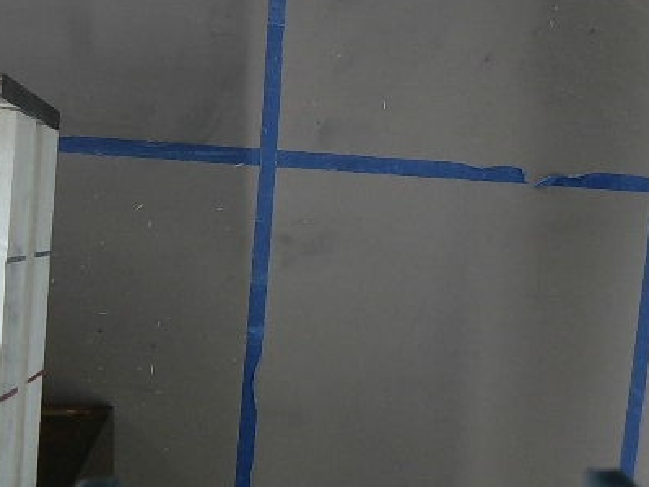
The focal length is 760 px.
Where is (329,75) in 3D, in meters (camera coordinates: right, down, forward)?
(0.003, -0.097, 0.434)

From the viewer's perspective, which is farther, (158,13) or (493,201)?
(493,201)

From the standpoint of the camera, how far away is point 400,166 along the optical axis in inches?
17.52

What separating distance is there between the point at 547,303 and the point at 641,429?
10.1 centimetres

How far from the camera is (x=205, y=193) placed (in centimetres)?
43.7

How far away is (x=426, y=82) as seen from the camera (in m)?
0.440

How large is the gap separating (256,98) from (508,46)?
0.150 meters

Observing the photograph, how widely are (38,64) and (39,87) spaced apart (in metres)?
0.013

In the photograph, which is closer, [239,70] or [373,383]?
[239,70]

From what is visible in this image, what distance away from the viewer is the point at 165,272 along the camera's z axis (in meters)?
0.441

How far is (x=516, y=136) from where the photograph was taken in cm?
44.9

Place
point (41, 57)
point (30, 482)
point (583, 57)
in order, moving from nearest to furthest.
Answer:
point (30, 482), point (41, 57), point (583, 57)

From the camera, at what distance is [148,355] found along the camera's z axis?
447 millimetres

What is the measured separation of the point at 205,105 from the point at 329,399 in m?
0.190

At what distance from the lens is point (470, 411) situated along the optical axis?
46.9 centimetres

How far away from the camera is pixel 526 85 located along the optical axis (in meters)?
0.445

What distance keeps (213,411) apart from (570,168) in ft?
0.843

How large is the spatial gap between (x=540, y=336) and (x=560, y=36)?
17.8 cm

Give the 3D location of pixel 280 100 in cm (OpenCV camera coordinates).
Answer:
(-2.5, -8.3, 43.3)

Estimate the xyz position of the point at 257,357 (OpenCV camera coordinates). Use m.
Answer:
(-0.040, 0.068, 0.453)

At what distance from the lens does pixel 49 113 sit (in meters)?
0.314

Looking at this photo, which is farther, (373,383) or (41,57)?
(373,383)

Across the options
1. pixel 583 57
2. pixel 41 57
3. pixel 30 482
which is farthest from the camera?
pixel 583 57
